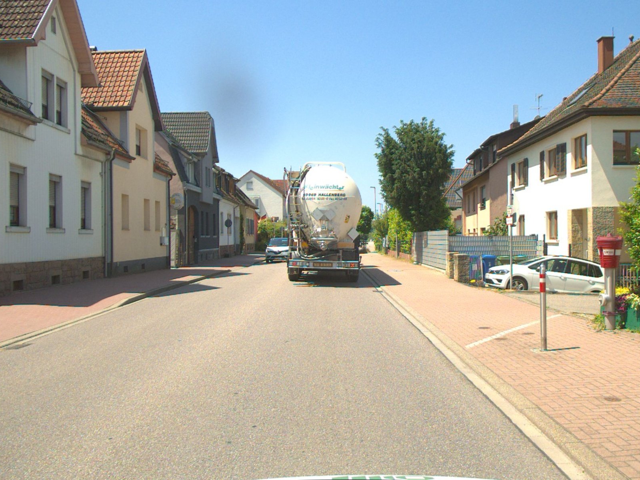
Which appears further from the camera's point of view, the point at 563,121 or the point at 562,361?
the point at 563,121

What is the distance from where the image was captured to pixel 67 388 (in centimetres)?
695

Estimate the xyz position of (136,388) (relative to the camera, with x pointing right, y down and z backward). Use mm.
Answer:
(-1895, 1457, -6769)

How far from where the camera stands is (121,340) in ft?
33.6

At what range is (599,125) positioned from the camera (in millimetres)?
24052

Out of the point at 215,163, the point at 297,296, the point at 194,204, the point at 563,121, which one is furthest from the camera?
the point at 215,163

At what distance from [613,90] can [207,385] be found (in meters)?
22.9

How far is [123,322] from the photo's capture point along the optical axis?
41.3ft

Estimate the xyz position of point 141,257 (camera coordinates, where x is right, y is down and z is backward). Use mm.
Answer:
(-7678, 692, -28143)

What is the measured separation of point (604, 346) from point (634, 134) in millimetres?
20786

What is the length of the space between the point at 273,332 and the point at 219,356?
7.59ft

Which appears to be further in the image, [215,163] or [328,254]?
[215,163]

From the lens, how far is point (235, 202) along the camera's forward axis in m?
56.4

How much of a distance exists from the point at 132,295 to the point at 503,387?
12.9 meters

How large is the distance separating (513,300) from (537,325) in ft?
16.0

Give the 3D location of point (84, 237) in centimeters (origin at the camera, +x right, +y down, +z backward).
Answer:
(-792, -9, -2210)

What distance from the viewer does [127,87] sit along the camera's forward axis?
26.8 metres

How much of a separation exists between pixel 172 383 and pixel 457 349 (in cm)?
394

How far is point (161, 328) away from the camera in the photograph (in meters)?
11.4

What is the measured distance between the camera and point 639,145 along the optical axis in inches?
1028

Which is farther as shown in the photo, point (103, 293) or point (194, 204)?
point (194, 204)

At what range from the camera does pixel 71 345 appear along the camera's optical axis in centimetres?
993

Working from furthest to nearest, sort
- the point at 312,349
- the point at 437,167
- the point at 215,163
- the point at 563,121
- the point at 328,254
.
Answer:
the point at 215,163, the point at 437,167, the point at 563,121, the point at 328,254, the point at 312,349
